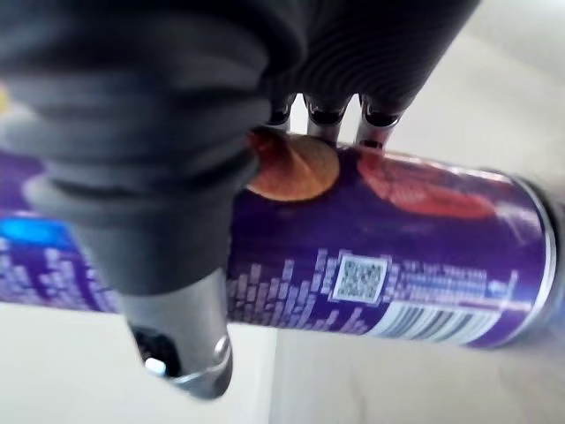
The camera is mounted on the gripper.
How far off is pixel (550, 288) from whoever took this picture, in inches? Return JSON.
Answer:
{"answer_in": 4.1}
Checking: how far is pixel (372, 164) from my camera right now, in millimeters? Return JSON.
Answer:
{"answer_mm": 105}
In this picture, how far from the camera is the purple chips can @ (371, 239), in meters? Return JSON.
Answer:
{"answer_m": 0.094}
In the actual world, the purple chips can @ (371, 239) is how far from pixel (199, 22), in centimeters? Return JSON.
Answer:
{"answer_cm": 8.0}
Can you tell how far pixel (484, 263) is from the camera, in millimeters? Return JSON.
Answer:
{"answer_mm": 99}
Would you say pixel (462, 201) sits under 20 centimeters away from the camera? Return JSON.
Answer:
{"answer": true}
